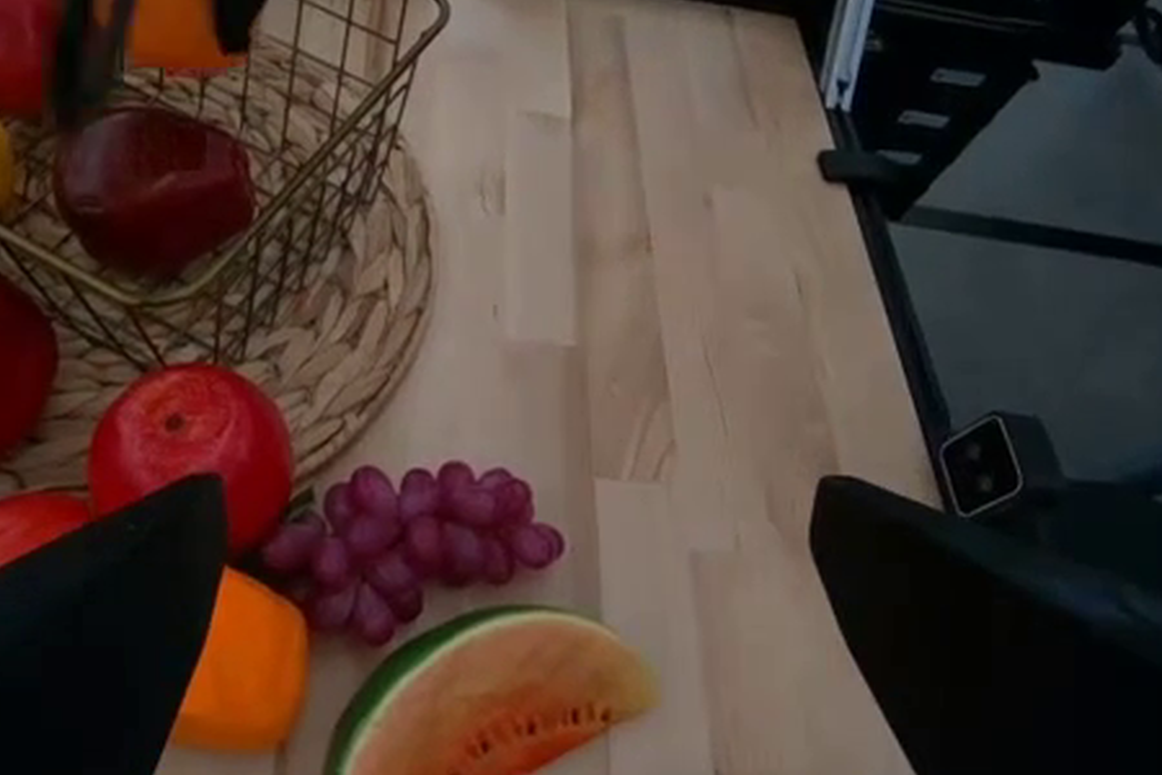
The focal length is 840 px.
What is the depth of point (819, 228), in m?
0.55
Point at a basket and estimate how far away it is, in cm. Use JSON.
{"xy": [308, 104], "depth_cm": 52.1}
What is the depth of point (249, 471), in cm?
31.6
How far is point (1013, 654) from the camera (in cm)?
7.4
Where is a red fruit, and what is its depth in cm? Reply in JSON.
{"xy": [192, 422], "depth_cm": 31.5}
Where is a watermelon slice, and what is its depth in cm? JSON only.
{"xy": [520, 678], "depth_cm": 33.6}
